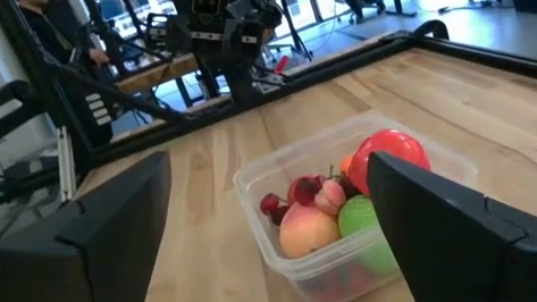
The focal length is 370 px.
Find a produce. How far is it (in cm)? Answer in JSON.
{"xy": [308, 229], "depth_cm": 30.6}
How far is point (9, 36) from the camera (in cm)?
70.5
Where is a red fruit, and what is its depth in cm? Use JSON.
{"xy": [270, 201], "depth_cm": 37.8}
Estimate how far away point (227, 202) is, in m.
0.469
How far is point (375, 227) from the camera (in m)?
0.245
